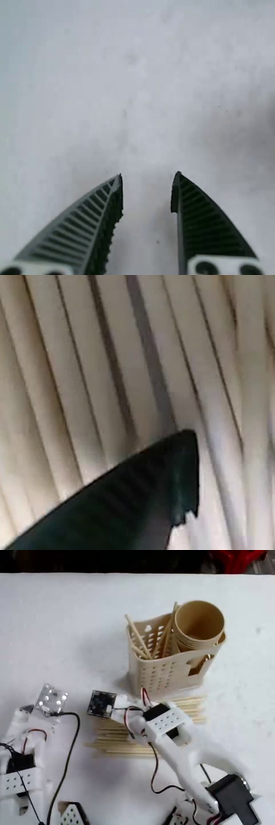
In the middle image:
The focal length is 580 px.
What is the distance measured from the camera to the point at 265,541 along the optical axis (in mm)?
130

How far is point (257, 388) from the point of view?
12.0 centimetres

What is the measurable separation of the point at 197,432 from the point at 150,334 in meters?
0.023

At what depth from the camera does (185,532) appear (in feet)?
0.433

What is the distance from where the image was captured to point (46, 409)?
124 millimetres

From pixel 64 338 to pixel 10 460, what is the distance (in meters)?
0.028

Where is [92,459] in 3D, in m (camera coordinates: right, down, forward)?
(-0.009, 0.010, 0.127)

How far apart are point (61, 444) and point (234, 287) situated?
0.160ft

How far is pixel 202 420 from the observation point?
0.125 metres

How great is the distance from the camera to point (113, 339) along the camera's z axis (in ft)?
0.392

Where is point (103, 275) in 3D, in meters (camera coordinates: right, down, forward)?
(-0.007, -0.027, 0.115)

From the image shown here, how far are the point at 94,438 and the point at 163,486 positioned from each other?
0.021 meters

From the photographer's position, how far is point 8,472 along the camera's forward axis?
0.128 metres

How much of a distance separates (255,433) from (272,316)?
25mm

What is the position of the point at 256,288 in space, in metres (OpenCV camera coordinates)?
(0.024, -0.025, 0.113)

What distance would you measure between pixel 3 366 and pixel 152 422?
3.2 cm

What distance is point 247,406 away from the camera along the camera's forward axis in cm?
12.1

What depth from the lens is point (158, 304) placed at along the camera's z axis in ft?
0.383
